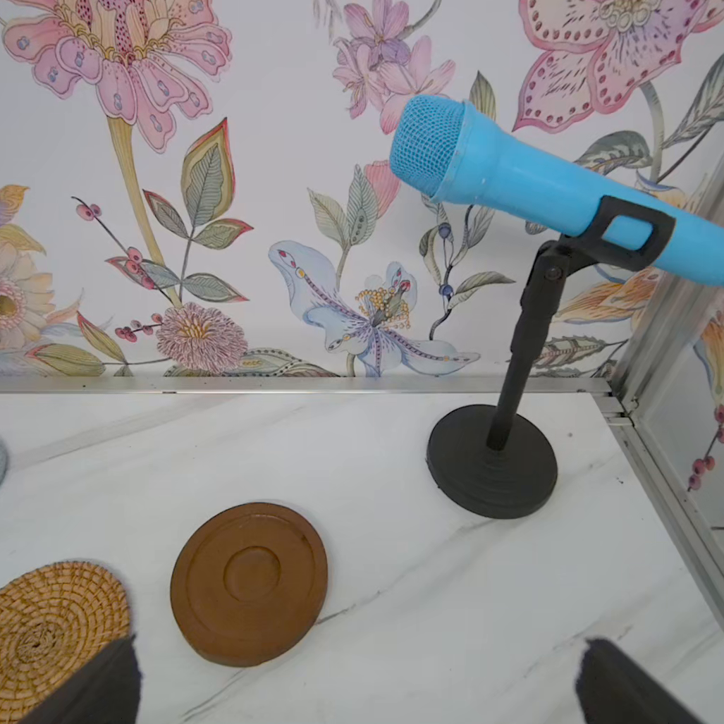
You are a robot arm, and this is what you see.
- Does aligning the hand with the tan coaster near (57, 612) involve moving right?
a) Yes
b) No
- b) No
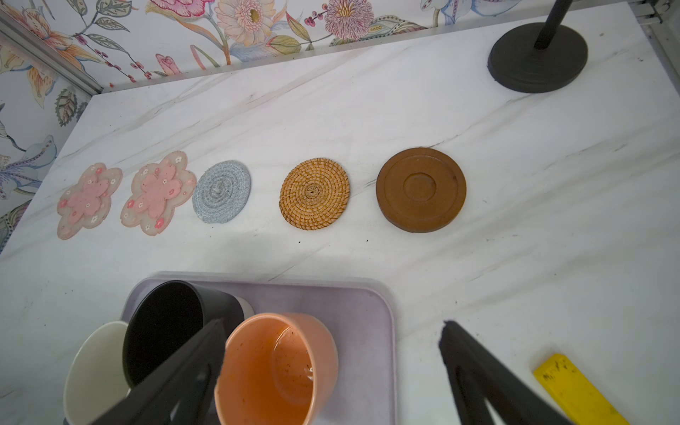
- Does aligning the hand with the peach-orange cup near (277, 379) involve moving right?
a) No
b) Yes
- a) No
